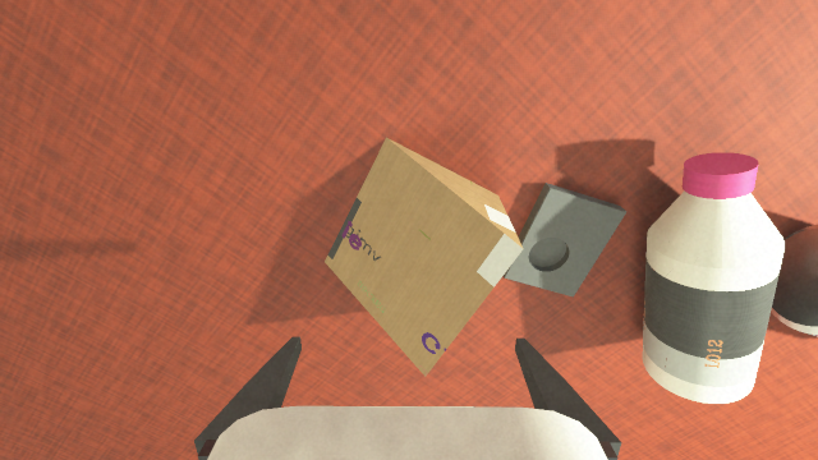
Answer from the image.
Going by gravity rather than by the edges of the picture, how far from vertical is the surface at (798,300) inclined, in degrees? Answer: 0
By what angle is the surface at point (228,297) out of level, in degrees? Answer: 0
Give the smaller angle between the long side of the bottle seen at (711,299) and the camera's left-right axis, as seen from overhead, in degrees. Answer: 76
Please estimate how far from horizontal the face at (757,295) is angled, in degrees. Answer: 12
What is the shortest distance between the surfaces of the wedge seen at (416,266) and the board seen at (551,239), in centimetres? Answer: 2.4
